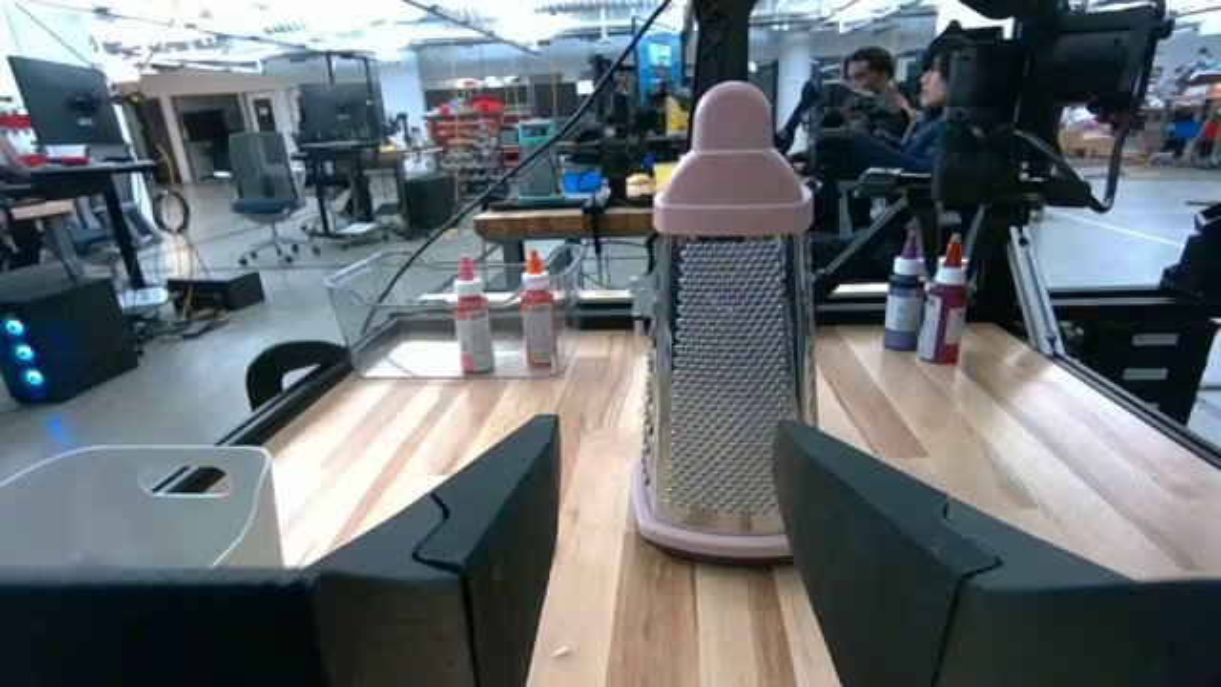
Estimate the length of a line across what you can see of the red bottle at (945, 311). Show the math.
Actual size ≈ 12.4 cm
Opposite edges: (937, 361), (958, 235)
Size in the image = √((958 − 937)² + (361 − 235)²) = 128 px
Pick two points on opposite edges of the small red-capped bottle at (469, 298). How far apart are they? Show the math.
Actual size ≈ 12.4 cm
Opposite edges: (464, 254), (478, 372)
Size in the image = √((478 − 464)² + (372 − 254)²) = 119 px
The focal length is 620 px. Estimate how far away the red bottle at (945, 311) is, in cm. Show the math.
Distance from the camera = focal length × actual size ÷ size in the image = 620 × 12.4 ÷ 128 = 60.1 cm
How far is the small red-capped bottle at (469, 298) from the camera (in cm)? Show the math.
Distance from the camera = focal length × actual size ÷ size in the image = 620 × 12.4 ÷ 119 = 64.6 cm
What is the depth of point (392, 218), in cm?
438.4
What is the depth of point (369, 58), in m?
4.14
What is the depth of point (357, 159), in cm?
412.9
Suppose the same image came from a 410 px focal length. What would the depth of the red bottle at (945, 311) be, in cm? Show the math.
Distance from the camera = focal length × actual size ÷ size in the image = 410 × 12.4 ÷ 128 = 39.7 cm
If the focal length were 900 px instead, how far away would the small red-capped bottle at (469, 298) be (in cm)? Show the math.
Distance from the camera = focal length × actual size ÷ size in the image = 900 × 12.4 ÷ 119 = 93.8 cm
